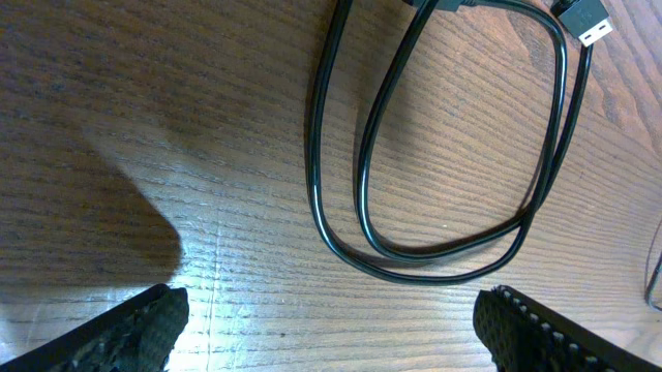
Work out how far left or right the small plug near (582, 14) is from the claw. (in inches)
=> Right by 4.5 in
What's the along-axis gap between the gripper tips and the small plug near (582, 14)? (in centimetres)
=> 10.1 cm
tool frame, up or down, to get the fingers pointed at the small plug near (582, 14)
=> Up
